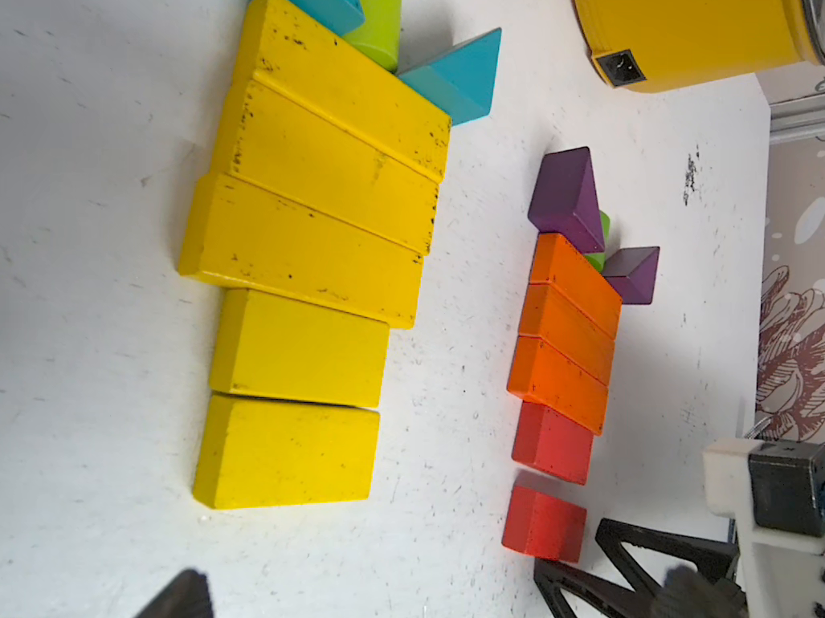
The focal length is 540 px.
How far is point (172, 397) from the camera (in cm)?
16.3
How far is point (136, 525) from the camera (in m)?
0.15
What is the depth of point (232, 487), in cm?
16.1
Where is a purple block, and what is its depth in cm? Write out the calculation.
Location: (561, 210)
Edge pixels: (553, 153), (569, 241)
Size in the image = √((569 - 553)² + (241 - 153)²) = 89 px
Actual size ≈ 4.9 cm
Depth = focal length · actual size / size in the image = 540 · 4.9 / 89 = 29.7 cm
